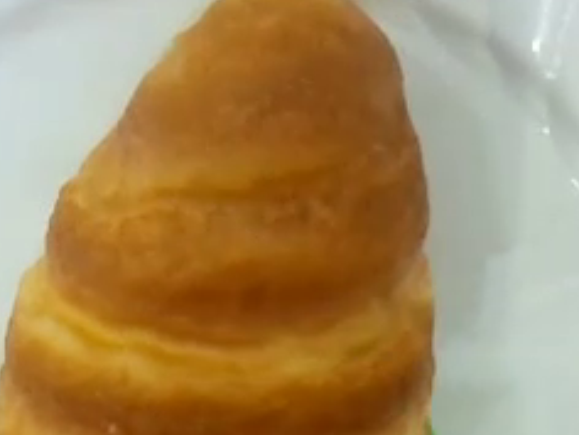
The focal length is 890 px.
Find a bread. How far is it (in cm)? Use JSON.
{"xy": [219, 323], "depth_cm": 10.1}
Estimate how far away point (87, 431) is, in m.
0.11
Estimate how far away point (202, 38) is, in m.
0.11
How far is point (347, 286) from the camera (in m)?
0.10
